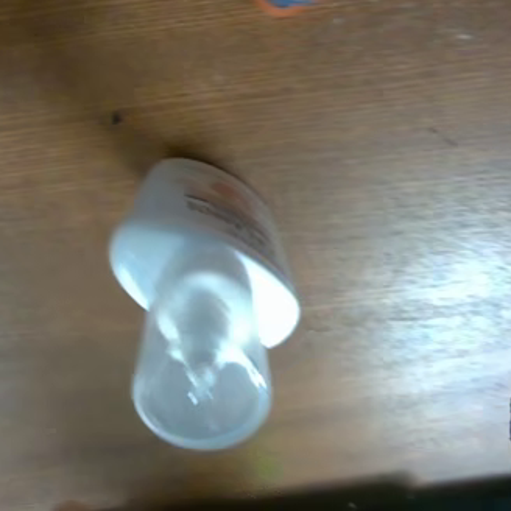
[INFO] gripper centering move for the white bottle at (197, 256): 1 cm left; 1 cm up
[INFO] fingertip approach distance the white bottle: 5 cm
